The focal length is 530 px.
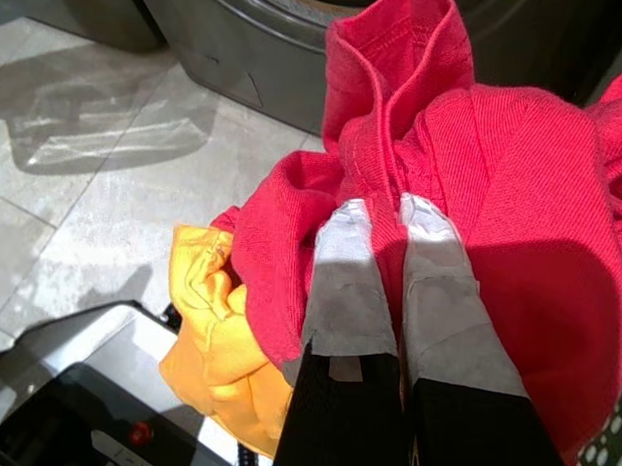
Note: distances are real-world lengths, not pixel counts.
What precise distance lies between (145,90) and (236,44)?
13.29 inches

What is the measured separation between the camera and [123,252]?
0.997 metres

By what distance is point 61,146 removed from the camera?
1081 millimetres

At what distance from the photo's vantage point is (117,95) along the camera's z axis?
43.32 inches

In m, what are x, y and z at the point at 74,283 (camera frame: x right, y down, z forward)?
(-0.423, 0.091, 0.992)

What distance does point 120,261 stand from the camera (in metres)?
0.992

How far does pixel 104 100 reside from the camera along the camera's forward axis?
1100 millimetres

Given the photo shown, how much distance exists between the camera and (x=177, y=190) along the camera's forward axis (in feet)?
3.349

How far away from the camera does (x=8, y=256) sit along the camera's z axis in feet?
3.364

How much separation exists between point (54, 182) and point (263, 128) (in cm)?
41.7

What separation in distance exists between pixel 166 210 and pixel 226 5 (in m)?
0.408

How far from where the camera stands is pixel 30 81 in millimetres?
1137

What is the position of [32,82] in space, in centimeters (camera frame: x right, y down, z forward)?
(-57.1, -31.2, 113.7)

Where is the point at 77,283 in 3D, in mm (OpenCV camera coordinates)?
(-417, 91, 991)

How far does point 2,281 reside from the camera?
101.1 cm

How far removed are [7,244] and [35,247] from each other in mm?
58

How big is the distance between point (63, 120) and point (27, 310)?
38.3 cm

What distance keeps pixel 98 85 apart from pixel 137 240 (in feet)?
1.160
